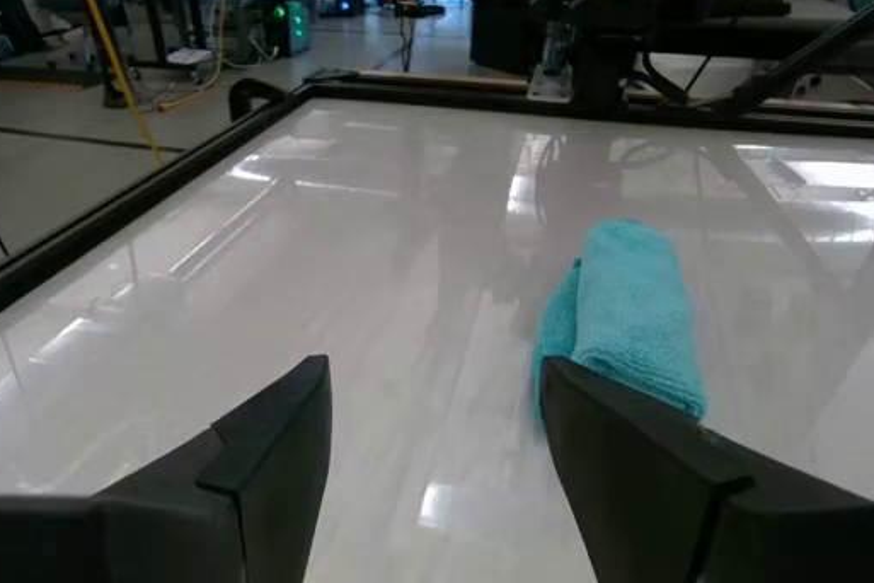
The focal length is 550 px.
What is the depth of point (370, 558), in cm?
22.1
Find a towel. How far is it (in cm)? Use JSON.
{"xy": [615, 323], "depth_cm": 26.2}
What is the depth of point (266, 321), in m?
0.35
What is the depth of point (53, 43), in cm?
390.7
